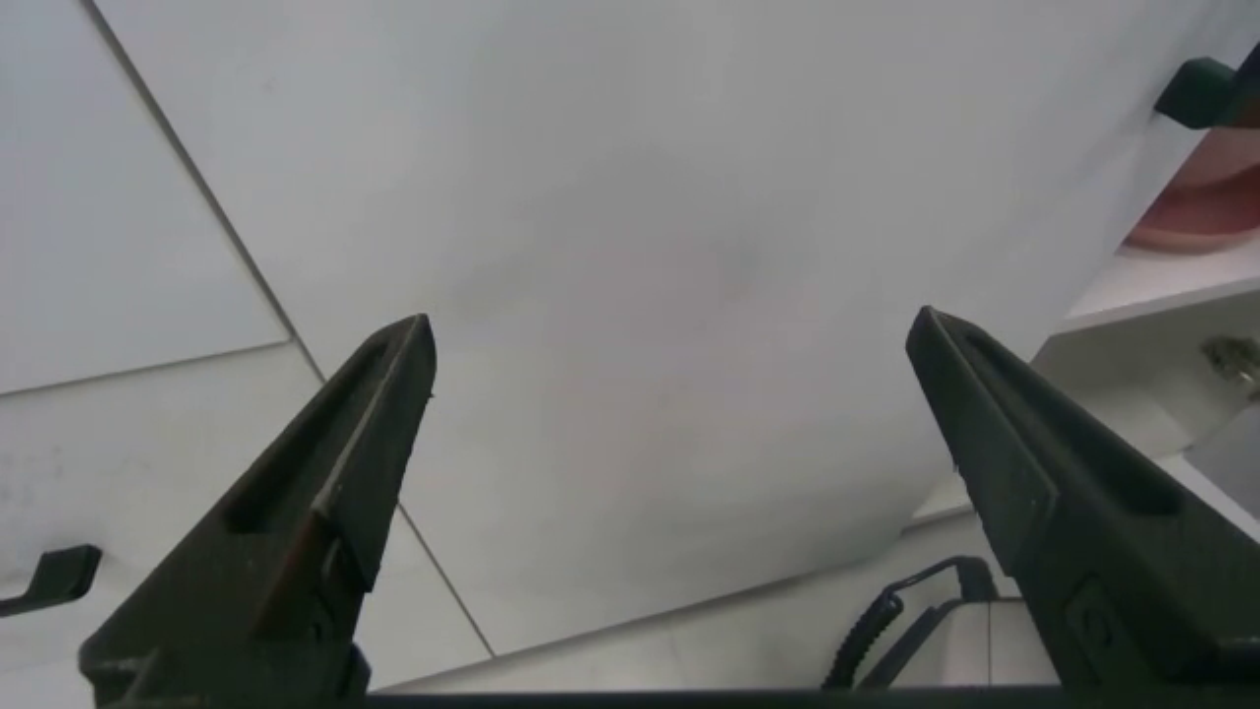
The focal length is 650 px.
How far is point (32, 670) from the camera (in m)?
0.338
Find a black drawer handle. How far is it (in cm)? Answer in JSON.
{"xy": [67, 564], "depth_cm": 26.5}
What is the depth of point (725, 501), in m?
0.408
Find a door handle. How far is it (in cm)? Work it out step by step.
Position in the image: (1209, 91)
Edges: (1207, 57), (1209, 126)
Apparent size = √((1209 − 1207)² + (126 − 57)²) = 69 px
Actual size ≈ 2.3 cm
Depth = focal length × actual size / apparent size = 650 × 2.3 / 69 = 21.7 cm
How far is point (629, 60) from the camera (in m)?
0.160
